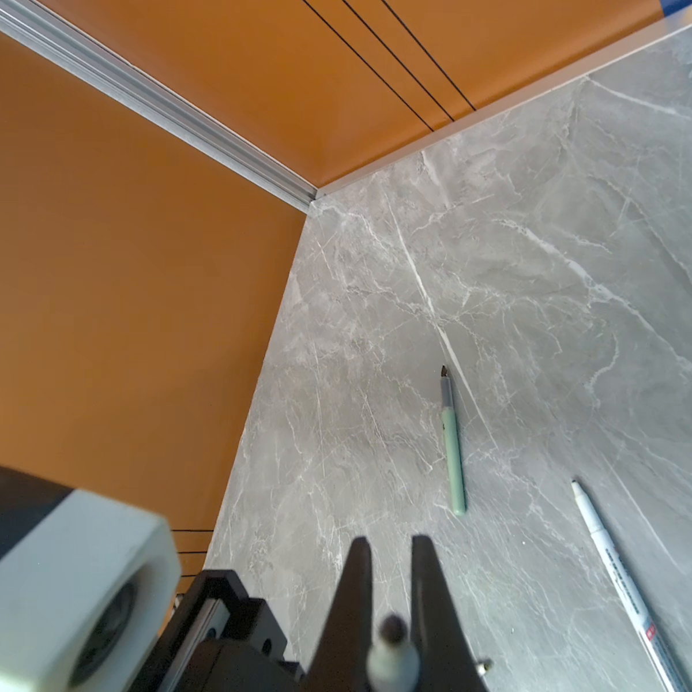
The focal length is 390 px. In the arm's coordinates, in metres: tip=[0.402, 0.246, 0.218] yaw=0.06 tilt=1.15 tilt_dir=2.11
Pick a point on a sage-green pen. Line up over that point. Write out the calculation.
Sage-green pen: at (446, 380)
Where the gripper would land: (652, 558)
Offset right in the image ≈ -0.131 m
Offset up in the image ≈ 0.134 m
Image right, in the arm's axes = (cos(yaw), sin(yaw)) = (cos(0.06), sin(0.06)) = (0.998, 0.060)
Image up, in the arm's axes = (-sin(yaw), cos(yaw)) = (-0.060, 0.998)
Move = offset right * image right + offset up * image up = -0.131 * (0.998, 0.060) + 0.134 * (-0.060, 0.998) = (-0.139, 0.126) m
Goal = tip + move = (0.402, 0.246) + (-0.139, 0.126) = (0.263, 0.372) m
Distance to move = sqrt((-0.139)^2 + 0.126^2) = 0.188 m
Lined up before moving (within 0.02 m)? 0.188 >= 0.02, so no
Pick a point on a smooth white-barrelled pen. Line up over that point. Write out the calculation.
Smooth white-barrelled pen: at (623, 582)
Where the gripper would land: (652, 558)
Offset right in the image ≈ -0.016 m
Offset up in the image ≈ -0.012 m
Image right, in the arm's axes = (cos(yaw), sin(yaw)) = (cos(0.06), sin(0.06)) = (0.998, 0.060)
Image up, in the arm's axes = (-sin(yaw), cos(yaw)) = (-0.060, 0.998)
Move = offset right * image right + offset up * image up = -0.016 * (0.998, 0.060) + (-0.012) * (-0.060, 0.998) = (-0.015, -0.013) m
Goal = tip + move = (0.402, 0.246) + (-0.015, -0.013) = (0.387, 0.233) m
Distance to move = sqrt((-0.015)^2 + (-0.013)^2) = 0.01985 m
Lined up before moving (within 0.02 m)? 0.01985 < 0.02, so yes
